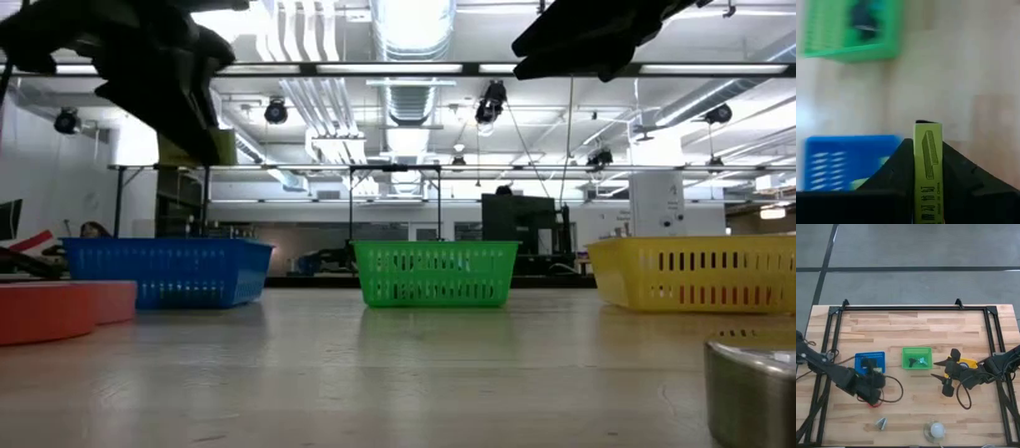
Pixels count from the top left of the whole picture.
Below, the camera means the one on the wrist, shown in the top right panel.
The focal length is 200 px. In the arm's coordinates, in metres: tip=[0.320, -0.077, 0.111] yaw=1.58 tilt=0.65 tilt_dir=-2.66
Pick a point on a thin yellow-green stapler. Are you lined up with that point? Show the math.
Thin yellow-green stapler: at (928, 168)
Going straight down, the gripper lands at: (954, 154)
Error right in the image ≈ 0.008 m (measured parallel to the ground, though from here the point appears left of the landing spot)
Error up in the image ≈ -0.009 m
Image right, in the arm's axes = (cos(yaw), sin(yaw)) = (cos(1.58), sin(1.58)) = (-0.009, 1.000)
Image up, in the arm's axes = (-sin(yaw), cos(yaw)) = (-1.000, -0.009)
Move = error right * image right + error up * image up = 0.008 * (-0.009, 1.000) + (-0.009) * (-1.000, -0.009) = (0.009, 0.008) m
New position = tip + move = (0.320, -0.077) + (0.009, 0.008) = (0.329, -0.069) m
Length of the move = sqrt(0.009^2 + 0.008^2) = 0.012 m
Lined up (within 0.02 m)? 0.012 < 0.02, so yes
